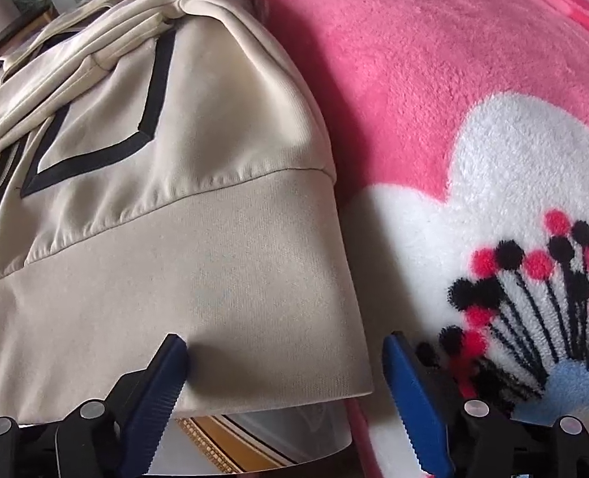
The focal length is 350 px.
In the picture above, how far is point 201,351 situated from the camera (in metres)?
0.118

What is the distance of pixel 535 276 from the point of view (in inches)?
3.88

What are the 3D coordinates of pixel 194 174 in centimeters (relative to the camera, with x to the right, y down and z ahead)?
(-4.3, -2.8, 14.5)

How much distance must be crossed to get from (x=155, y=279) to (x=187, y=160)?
0.056 meters

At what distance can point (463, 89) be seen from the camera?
133mm

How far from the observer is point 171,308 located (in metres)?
0.126

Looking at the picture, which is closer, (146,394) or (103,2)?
(146,394)

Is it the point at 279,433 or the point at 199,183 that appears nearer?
the point at 279,433

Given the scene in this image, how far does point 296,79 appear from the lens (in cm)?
16.2

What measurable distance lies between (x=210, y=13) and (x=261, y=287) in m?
0.193

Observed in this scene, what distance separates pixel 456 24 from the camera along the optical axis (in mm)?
159

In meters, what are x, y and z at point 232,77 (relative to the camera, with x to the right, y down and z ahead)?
(-0.034, -0.090, 0.176)

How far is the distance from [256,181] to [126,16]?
208mm

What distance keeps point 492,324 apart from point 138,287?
0.448 ft

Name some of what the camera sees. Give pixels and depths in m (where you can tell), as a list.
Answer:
- white box [1,1]
- pink flowered blanket [532,120]: 0.119 m

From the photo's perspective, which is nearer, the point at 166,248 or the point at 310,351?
the point at 310,351

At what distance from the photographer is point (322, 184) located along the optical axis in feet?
0.456

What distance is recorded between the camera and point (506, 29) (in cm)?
15.6
